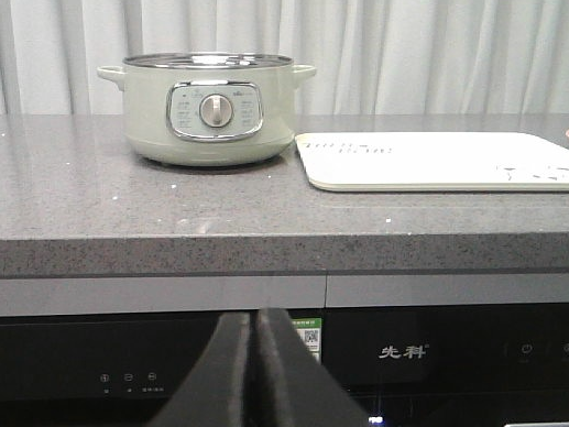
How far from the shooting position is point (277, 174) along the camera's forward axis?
2.331 ft

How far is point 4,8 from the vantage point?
1.026 metres

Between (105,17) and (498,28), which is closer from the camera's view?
(105,17)

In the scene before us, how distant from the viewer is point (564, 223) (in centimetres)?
56.9

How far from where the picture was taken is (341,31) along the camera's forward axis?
1.089 m

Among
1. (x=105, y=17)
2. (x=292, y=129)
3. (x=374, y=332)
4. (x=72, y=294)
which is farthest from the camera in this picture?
(x=105, y=17)

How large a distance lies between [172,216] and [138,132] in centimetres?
19.8

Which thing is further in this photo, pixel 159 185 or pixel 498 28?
pixel 498 28

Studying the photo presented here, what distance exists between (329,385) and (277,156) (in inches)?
27.97

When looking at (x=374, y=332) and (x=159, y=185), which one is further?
(x=159, y=185)

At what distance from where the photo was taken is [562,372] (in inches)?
24.84

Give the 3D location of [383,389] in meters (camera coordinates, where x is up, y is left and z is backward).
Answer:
(-0.194, -0.109, -0.615)

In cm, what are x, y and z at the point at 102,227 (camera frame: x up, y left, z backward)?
(-1.4, 18.0, -53.2)

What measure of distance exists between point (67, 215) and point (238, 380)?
0.521m

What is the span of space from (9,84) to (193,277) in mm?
781

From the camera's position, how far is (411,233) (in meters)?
0.538

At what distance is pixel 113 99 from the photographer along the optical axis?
1.085 m

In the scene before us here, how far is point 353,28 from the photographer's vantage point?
3.525 ft

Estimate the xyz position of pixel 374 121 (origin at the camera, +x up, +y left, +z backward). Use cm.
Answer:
(17.8, -17.4, -106.7)

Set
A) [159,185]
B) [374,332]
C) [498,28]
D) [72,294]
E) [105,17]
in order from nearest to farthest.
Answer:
[72,294], [374,332], [159,185], [105,17], [498,28]

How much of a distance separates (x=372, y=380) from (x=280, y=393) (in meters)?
0.557

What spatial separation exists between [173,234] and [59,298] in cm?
13.3

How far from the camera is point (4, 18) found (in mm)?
1034
